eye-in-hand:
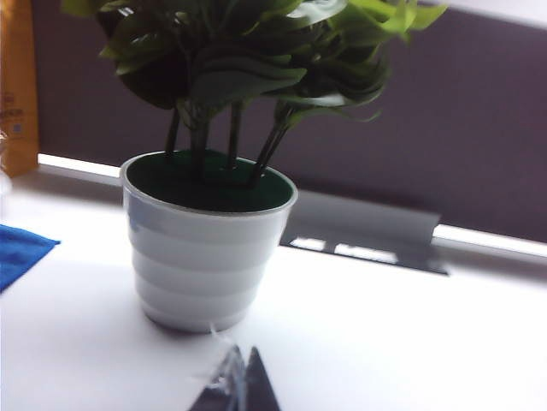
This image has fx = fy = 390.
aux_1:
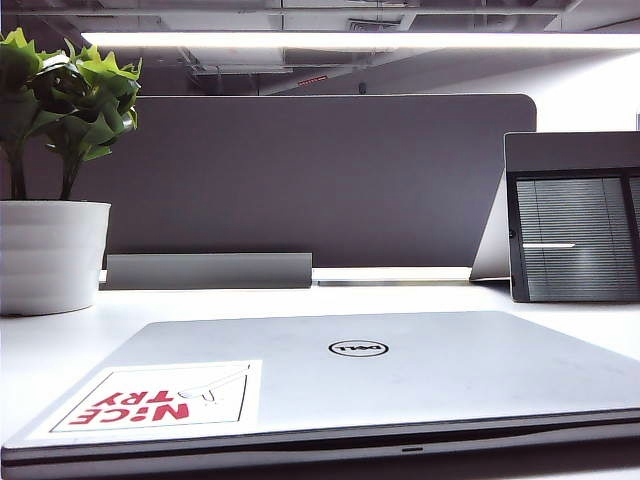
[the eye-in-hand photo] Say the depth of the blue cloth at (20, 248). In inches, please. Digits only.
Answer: 16.6
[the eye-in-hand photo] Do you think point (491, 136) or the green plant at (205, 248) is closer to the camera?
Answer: green plant at (205, 248)
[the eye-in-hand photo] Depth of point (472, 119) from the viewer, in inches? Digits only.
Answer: 23.5
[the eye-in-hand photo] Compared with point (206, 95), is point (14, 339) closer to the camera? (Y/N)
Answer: N
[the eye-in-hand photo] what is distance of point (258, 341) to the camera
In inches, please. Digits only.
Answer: 14.4
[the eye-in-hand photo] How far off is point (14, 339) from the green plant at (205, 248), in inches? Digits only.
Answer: 6.9
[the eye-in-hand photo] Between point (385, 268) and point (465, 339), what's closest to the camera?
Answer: point (465, 339)
